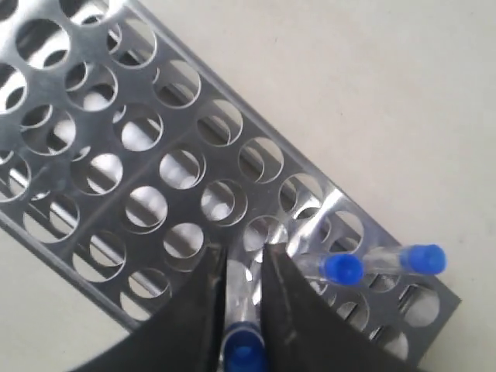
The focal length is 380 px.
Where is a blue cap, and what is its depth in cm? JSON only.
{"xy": [343, 267], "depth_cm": 14.5}
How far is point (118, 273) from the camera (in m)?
0.167
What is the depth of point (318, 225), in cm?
18.0
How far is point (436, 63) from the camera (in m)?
0.287
